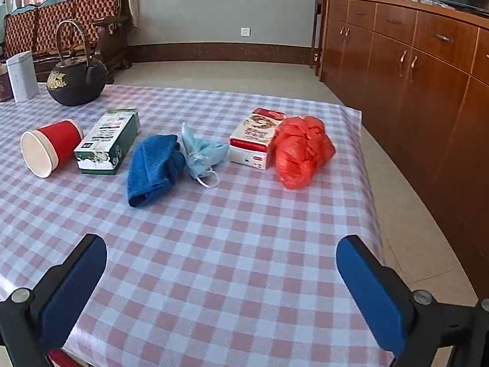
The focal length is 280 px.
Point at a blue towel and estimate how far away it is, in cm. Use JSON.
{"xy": [158, 162], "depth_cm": 28.8}
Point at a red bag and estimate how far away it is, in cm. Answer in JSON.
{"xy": [303, 148], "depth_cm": 30.6}
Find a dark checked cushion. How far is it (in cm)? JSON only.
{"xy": [19, 26], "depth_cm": 219.5}
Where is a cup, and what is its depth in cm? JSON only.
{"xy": [46, 148], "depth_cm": 30.6}
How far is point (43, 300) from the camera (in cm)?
6.0
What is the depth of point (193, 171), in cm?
31.2
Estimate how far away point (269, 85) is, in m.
2.030
